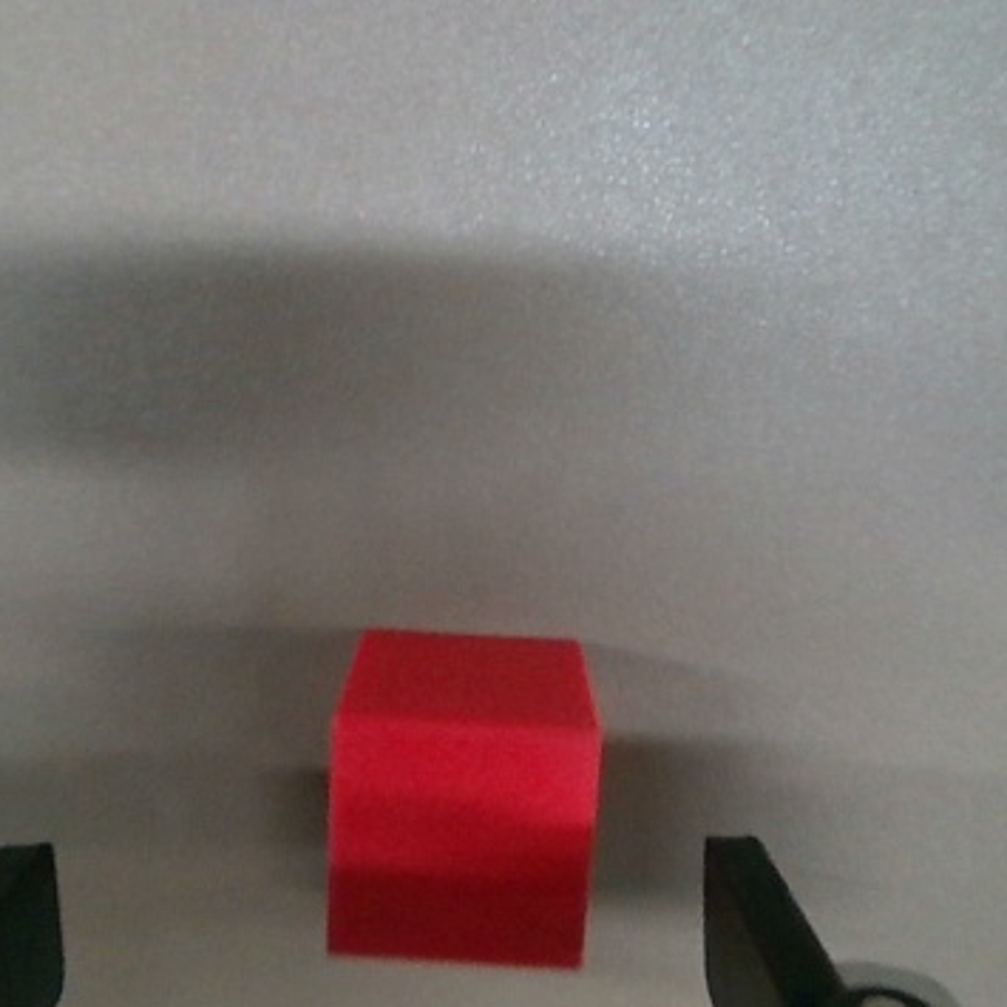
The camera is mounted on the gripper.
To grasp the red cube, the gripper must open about 3 centimetres.
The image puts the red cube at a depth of 14 centimetres.
